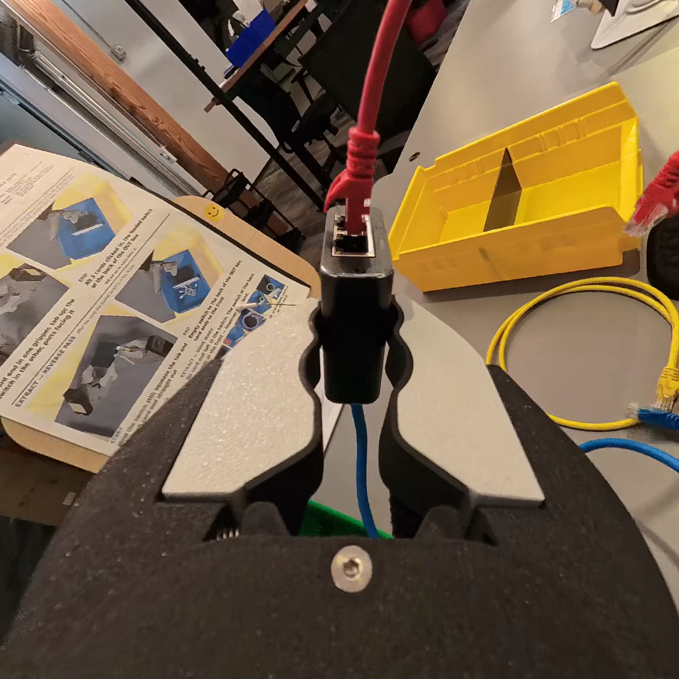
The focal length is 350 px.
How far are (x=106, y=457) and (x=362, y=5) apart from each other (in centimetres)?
172.5

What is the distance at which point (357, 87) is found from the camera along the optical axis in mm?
1313

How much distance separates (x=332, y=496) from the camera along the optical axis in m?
0.469

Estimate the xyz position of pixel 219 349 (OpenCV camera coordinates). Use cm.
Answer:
(-14.6, 1.1, 44.2)

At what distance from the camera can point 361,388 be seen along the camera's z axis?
0.411 ft

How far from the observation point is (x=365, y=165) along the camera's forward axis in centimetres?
9.5

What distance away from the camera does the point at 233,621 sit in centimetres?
4.7

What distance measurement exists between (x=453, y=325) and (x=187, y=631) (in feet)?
1.575

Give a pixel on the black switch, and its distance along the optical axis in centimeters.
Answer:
(355, 313), 10.7 centimeters

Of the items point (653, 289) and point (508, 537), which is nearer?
point (508, 537)

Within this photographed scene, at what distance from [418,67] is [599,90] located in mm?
1300

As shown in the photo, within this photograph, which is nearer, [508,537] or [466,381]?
[508,537]

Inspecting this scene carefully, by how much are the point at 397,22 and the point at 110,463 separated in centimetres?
11.2

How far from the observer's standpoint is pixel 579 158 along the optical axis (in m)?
0.463

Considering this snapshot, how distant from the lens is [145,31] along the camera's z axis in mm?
4328

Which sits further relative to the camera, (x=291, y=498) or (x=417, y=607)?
(x=291, y=498)

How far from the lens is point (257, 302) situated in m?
0.474

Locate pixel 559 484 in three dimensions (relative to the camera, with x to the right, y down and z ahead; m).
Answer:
(0.041, 0.027, 0.064)
